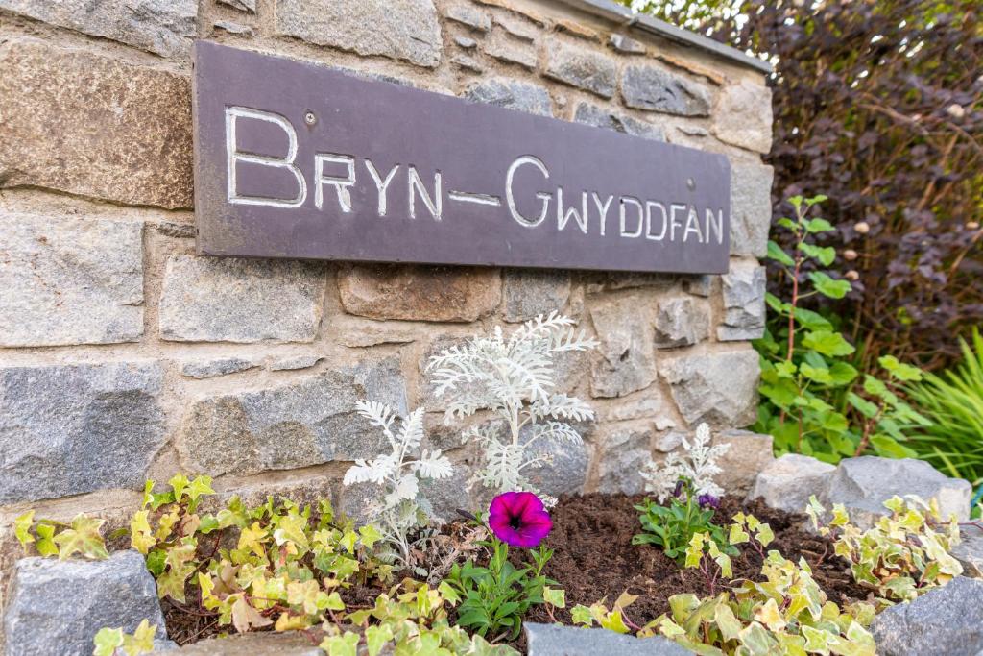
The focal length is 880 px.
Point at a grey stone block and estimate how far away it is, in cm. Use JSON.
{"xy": [291, 421], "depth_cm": 106.3}
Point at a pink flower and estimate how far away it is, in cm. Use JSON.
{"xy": [519, 520], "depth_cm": 95.7}
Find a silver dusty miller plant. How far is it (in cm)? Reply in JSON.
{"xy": [511, 395], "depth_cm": 103.0}
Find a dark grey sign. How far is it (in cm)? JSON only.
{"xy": [438, 176], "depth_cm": 111.6}
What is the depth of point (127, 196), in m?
0.953
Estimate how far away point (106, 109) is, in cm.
93.8
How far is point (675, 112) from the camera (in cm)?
146.4
